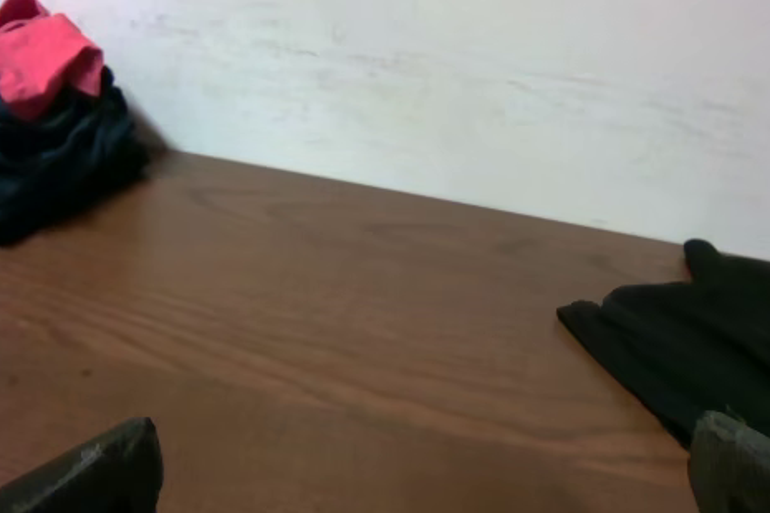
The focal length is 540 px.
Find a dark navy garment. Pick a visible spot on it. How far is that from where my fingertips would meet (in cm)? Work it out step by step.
Where the fingertips would meet: pixel (419, 459), depth ≈ 9.5 cm
Dark navy garment: pixel (0, 172), depth ≈ 40.9 cm
Forward = object depth - fingertip depth = 40.9 - 9.5 = 31.4 cm
Right of the fingertips ≈ -32.3 cm
Down from the fingertips ≈ -10.4 cm
Distance = sqrt(forward^2 + right^2 + down^2) = sqrt(31.4^2 + (-32.3)^2 + (-10.4)^2) = 46.2 cm
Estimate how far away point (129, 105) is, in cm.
65.0
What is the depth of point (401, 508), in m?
0.275
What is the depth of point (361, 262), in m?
0.482
